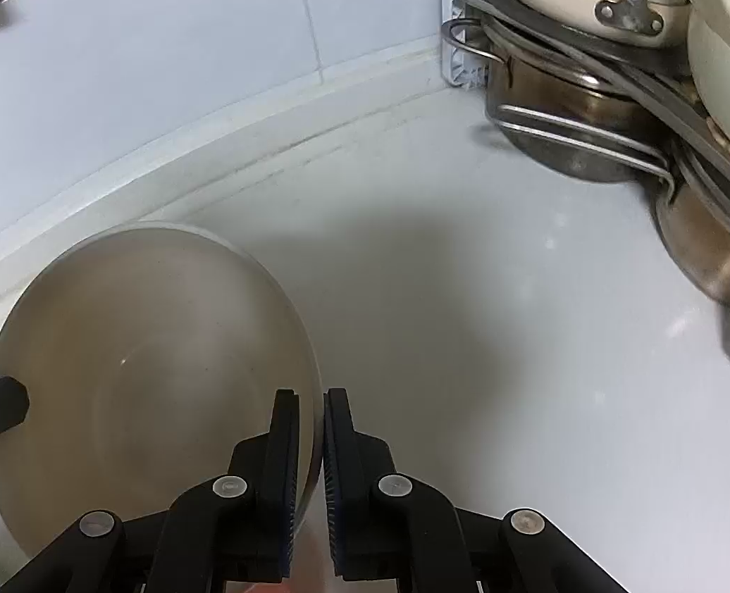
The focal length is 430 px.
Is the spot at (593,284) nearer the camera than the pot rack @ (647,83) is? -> No.
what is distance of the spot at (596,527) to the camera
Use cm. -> 19.8cm.
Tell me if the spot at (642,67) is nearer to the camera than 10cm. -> No.
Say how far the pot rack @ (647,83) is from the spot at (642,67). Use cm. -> 1.6cm.
